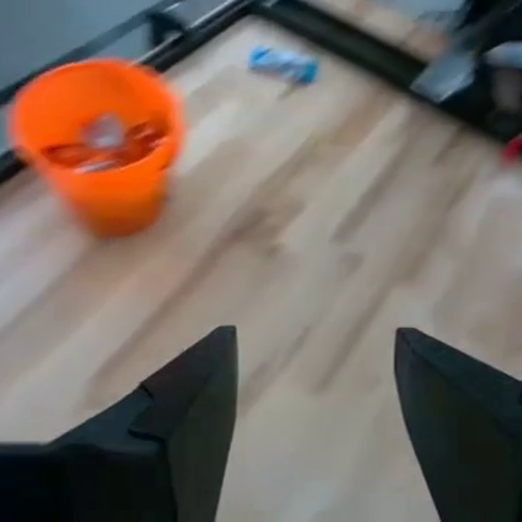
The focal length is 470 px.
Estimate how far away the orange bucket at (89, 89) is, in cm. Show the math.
Physical span ≈ 14.7 cm
Opposite edges: (53, 188), (164, 82)
Span in the image = sqrt((164 - 53)^2 + (188 - 82)^2) = 153 px
Depth = focal length * physical span / span in the image = 470 * 14.7 / 153 = 45.2 cm
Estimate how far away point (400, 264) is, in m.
0.516
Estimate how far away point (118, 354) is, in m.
0.427
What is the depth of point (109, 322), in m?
0.441
